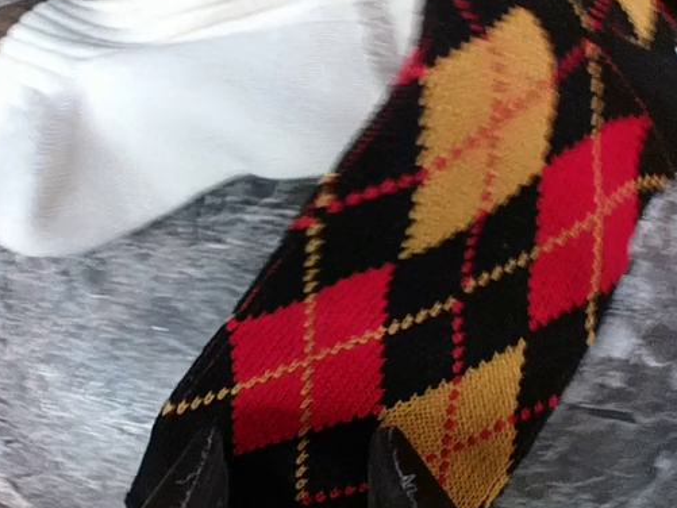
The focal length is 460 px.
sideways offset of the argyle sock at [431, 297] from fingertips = right: 3 centimeters
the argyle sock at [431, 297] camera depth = 9 centimeters
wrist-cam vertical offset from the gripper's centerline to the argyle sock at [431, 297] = up: 3 centimeters
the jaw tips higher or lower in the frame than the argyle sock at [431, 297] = lower
